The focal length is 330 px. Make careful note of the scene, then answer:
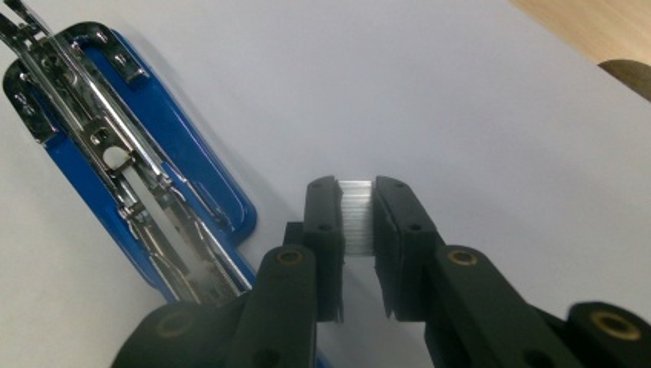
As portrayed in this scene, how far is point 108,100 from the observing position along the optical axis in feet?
0.428

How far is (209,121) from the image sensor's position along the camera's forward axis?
0.156m

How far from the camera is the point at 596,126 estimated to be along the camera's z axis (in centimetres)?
14.7

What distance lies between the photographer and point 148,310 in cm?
13.3

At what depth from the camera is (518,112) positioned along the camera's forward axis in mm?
151

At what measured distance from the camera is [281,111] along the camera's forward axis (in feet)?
0.512

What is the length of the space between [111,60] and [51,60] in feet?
0.074

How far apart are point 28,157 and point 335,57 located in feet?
0.498

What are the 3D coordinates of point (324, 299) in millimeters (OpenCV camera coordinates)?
(0, 26, 74)

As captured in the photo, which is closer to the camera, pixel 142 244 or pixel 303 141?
pixel 142 244

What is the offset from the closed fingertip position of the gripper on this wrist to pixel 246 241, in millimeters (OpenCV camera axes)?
(-42, 18, 27)

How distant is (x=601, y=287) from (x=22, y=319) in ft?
0.752

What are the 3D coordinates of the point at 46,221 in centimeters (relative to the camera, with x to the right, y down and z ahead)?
(-12.2, 1.7, 14.5)

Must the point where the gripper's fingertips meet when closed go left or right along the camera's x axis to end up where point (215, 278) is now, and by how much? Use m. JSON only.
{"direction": "left", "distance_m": 0.043}

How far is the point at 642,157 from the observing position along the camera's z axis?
5.61 inches

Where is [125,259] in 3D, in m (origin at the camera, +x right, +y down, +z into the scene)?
(-0.084, 0.032, 0.139)

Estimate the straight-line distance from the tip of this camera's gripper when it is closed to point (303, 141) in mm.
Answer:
50

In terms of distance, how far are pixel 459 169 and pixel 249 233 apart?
0.094 meters

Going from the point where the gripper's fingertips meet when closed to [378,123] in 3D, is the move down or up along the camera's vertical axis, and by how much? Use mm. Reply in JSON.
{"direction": "up", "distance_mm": 34}

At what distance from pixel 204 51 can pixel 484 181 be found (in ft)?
0.482

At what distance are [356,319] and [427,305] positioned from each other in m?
0.062

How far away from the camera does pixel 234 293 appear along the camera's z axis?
100mm

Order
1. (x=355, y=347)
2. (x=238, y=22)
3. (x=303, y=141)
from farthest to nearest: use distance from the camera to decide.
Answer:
1. (x=238, y=22)
2. (x=303, y=141)
3. (x=355, y=347)

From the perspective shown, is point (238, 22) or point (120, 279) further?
point (238, 22)

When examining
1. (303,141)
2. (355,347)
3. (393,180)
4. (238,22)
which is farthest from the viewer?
(238,22)

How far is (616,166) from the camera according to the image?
14.2 centimetres

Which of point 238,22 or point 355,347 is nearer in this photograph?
point 355,347
